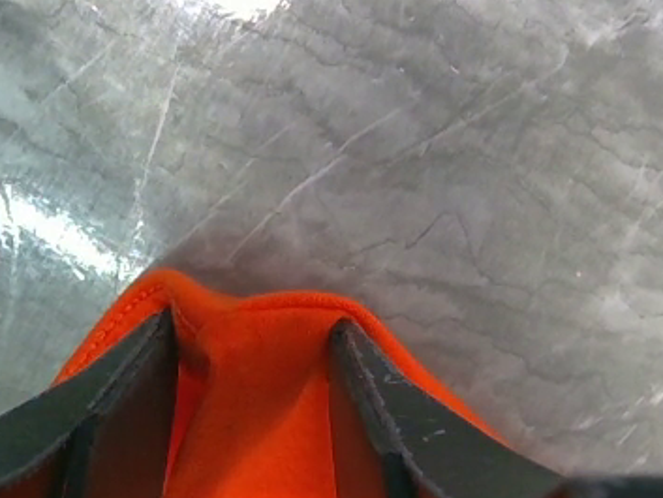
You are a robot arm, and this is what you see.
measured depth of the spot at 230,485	0.160 meters
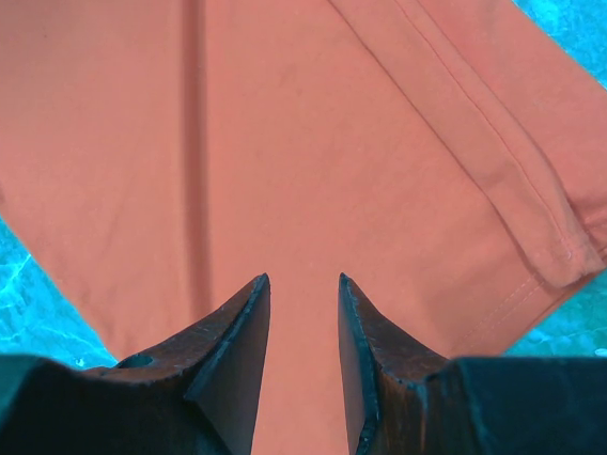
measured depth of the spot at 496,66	0.225 meters
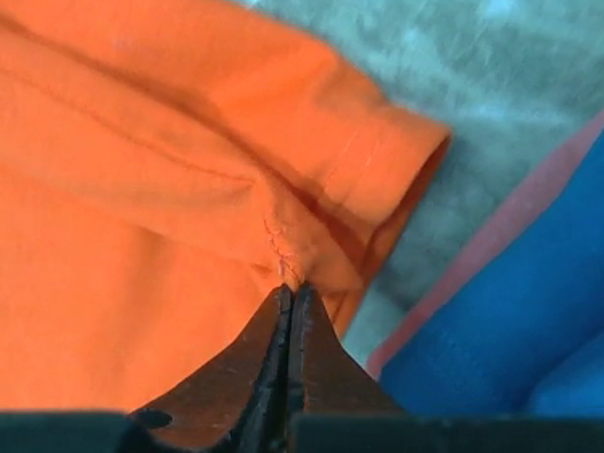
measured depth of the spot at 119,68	0.163 meters
